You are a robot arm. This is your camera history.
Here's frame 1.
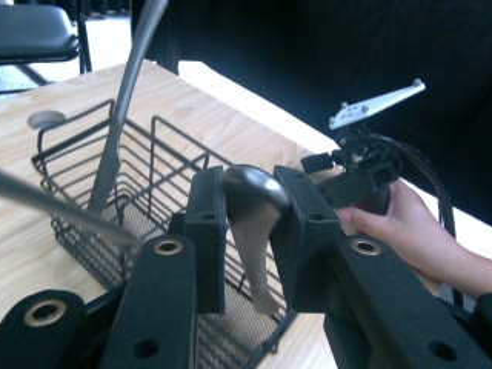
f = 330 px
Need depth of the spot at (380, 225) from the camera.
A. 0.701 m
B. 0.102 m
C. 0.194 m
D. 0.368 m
D
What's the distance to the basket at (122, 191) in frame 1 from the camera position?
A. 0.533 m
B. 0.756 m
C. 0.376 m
C
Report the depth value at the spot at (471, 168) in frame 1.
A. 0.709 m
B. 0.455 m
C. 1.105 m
C
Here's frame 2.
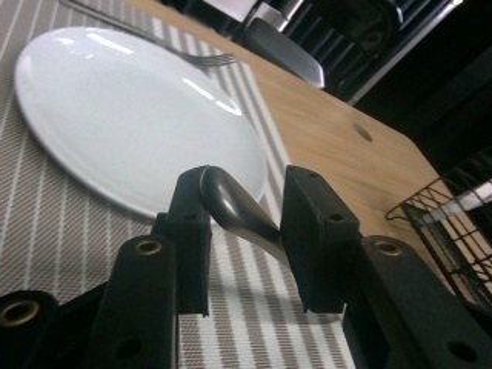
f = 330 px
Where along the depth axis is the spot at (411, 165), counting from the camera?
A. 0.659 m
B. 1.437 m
A
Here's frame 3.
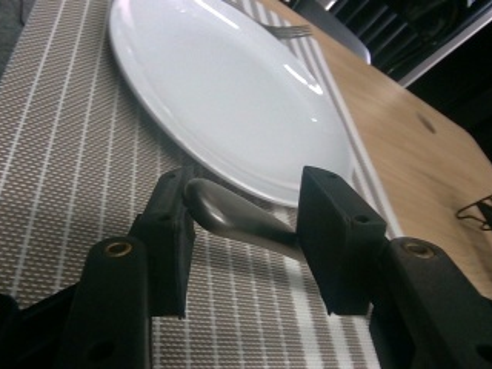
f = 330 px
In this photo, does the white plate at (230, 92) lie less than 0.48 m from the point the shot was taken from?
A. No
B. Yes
B
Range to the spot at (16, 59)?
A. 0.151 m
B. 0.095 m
A
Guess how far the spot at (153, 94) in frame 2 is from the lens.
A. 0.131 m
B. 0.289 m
B
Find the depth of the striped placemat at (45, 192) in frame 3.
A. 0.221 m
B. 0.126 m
B
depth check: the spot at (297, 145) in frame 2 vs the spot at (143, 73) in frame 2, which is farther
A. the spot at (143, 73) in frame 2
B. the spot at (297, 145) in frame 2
B
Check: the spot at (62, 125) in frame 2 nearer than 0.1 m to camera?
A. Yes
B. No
B
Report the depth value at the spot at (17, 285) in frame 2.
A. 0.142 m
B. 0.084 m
A
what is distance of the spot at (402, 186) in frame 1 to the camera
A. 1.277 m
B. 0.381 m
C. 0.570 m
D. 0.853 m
B
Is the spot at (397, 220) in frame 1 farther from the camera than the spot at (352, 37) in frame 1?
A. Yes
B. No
B
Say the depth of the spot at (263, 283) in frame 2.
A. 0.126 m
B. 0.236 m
B
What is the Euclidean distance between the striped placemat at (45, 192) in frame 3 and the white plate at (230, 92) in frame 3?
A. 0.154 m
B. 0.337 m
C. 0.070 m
A
